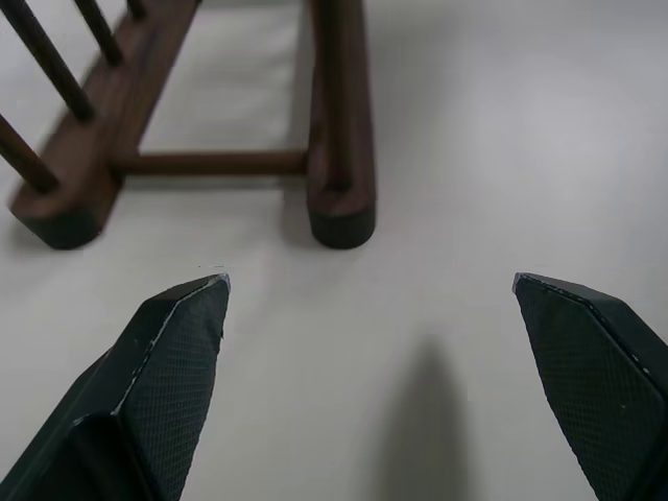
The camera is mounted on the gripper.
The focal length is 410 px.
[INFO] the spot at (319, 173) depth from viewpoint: 0.148 meters
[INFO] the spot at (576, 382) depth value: 0.075 meters
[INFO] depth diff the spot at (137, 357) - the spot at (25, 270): -0.086 meters
